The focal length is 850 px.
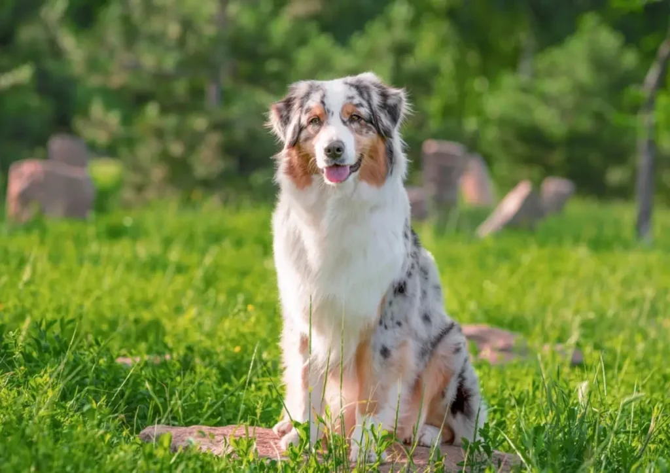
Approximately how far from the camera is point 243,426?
159 inches

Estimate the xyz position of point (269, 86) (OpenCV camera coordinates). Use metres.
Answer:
(-1.12, -2.55, 14.52)

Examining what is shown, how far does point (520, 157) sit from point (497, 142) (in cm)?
68

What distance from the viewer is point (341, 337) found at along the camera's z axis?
3.60m

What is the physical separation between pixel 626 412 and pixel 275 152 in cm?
1030

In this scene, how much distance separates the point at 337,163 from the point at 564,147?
17959mm

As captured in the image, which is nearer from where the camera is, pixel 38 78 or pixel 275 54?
pixel 275 54

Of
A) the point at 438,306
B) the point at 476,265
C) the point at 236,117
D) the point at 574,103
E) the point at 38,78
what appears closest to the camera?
the point at 438,306

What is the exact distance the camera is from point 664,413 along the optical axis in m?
4.27

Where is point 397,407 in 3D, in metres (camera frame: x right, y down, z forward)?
(0.27, 0.73, 3.64)

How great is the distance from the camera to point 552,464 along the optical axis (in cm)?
331

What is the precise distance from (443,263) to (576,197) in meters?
12.8

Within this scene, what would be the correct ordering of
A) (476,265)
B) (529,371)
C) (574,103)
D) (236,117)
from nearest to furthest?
1. (529,371)
2. (476,265)
3. (236,117)
4. (574,103)

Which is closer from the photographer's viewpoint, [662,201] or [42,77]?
[42,77]

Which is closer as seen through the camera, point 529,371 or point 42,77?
point 529,371

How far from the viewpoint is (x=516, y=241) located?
1191 centimetres

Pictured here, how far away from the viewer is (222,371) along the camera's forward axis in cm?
484

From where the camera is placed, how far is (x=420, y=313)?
400cm

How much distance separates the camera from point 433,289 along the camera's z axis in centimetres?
421

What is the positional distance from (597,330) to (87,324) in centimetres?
396

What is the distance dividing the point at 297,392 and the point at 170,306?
2.75 m

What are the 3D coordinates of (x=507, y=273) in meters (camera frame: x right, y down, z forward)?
(1.88, 0.41, 9.30)

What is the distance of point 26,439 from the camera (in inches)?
125
